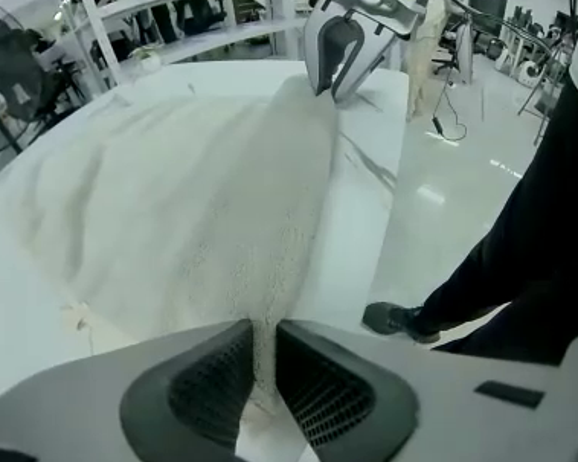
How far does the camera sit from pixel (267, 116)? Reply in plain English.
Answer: Seen from the camera, pixel (267, 116) lies at a depth of 246mm.
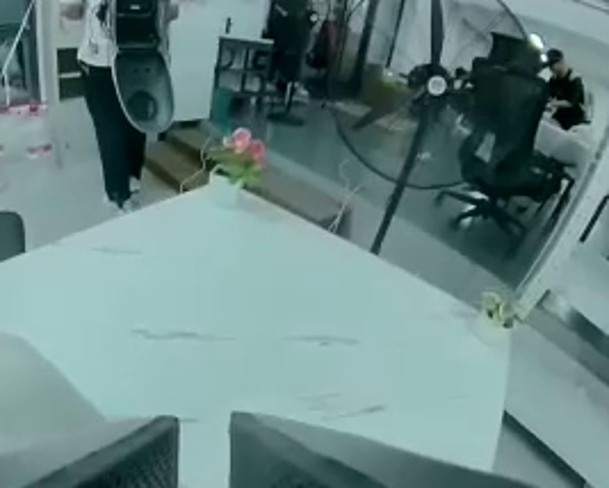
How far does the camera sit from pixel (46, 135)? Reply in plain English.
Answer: Seen from the camera, pixel (46, 135) lies at a depth of 2012mm.
